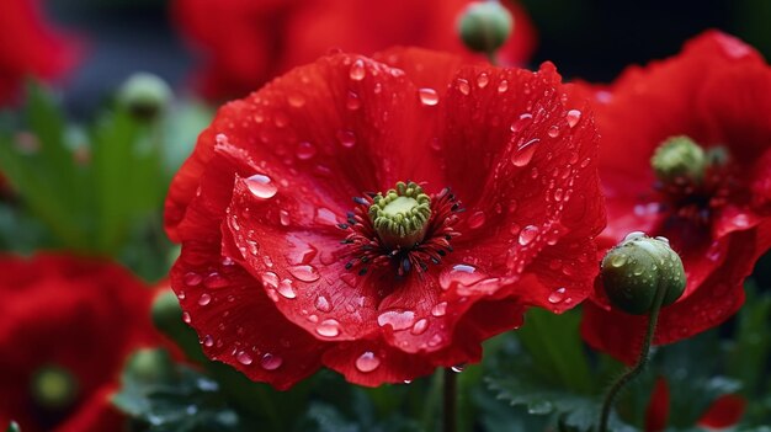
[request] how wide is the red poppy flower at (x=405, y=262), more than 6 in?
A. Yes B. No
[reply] B.
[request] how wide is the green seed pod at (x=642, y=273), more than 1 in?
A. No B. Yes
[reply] A.
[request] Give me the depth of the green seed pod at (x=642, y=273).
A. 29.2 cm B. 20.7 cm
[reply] A.
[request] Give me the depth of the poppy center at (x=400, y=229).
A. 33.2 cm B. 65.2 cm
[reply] A.
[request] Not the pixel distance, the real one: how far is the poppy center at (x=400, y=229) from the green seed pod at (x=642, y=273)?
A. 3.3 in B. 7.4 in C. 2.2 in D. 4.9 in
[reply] C.
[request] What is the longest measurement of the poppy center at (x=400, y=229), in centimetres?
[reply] 2.4 cm
